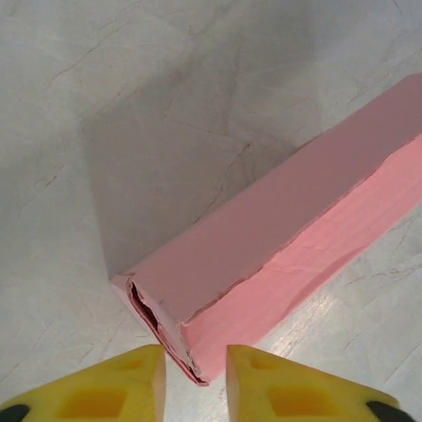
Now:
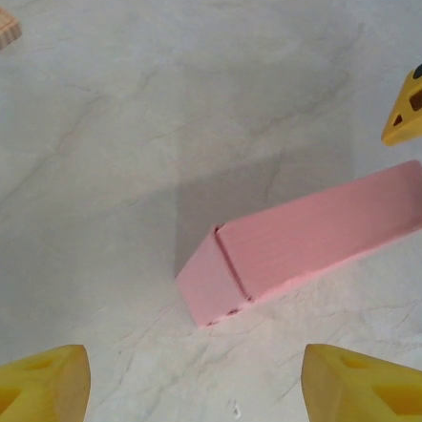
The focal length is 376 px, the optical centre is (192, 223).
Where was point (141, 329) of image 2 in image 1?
[103, 340]
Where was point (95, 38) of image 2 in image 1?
out of view
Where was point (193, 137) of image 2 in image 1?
[112, 61]
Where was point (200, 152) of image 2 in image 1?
[126, 82]
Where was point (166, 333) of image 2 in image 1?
[135, 336]
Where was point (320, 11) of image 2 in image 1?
out of view
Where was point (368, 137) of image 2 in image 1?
[344, 10]
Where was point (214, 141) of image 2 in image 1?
[143, 61]
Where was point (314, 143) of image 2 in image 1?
[277, 34]
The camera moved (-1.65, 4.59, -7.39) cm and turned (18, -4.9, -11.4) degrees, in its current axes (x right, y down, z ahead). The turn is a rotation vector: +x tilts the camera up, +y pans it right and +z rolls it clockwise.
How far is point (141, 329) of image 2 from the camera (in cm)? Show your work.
In image 1: (103, 340)
Lens distortion: small
Without the rotation = (103, 340) rotated by (-18, 4.9, 11.4) degrees = (88, 463)
Shift in y = 463 - 329 = 134 px
Pixels from centre = 463 - 223 = 240 px
Depth = (focal length * move down - pixels from centre * move ahead) / shift = (376 * 4.59 - 240 * (-7.39)) / 134 = (1725.84 - (-1773.6)) / 134 = 3499.44 / 134 = 26.1 cm
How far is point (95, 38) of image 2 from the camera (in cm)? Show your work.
In image 1: out of view, so can't triangulate
Depth: about 34.9 cm
